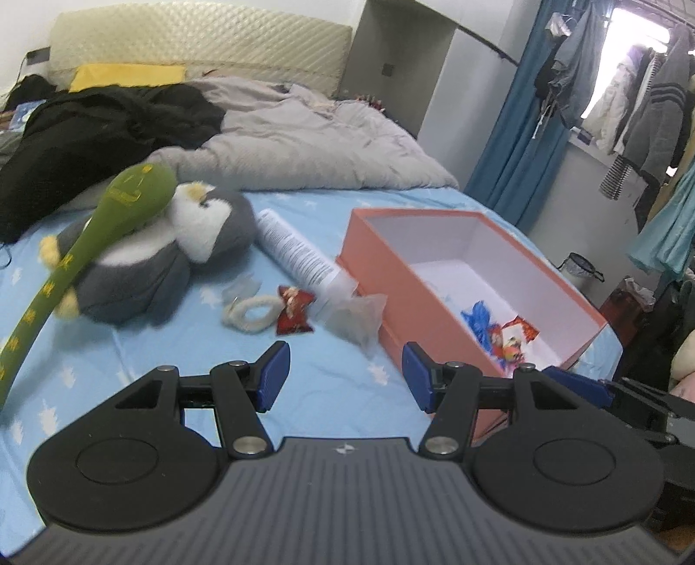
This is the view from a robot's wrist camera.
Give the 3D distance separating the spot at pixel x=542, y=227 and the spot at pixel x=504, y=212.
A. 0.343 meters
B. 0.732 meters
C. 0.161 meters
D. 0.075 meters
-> A
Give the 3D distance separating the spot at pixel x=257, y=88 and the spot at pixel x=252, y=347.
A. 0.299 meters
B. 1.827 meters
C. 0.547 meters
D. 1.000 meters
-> D
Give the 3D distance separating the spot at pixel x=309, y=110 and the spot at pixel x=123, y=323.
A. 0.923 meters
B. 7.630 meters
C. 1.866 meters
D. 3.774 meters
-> A
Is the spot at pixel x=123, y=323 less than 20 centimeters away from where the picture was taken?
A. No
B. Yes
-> A
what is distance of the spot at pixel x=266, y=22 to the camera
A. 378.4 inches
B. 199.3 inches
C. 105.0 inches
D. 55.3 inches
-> D
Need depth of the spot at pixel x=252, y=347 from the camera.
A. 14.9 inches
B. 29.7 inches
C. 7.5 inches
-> A
